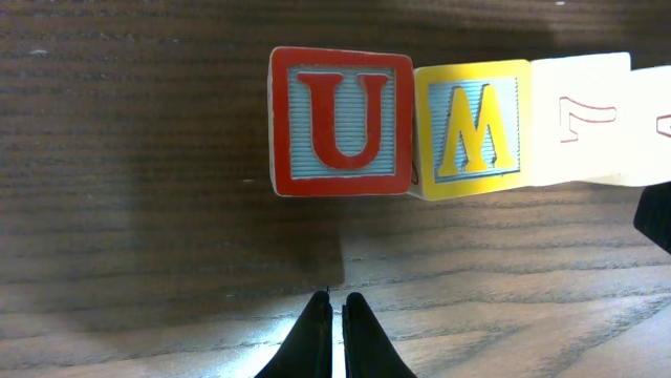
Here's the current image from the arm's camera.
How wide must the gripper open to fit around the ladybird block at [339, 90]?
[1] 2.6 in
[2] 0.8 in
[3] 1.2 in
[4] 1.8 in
3

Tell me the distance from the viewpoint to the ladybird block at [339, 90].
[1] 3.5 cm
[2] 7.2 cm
2

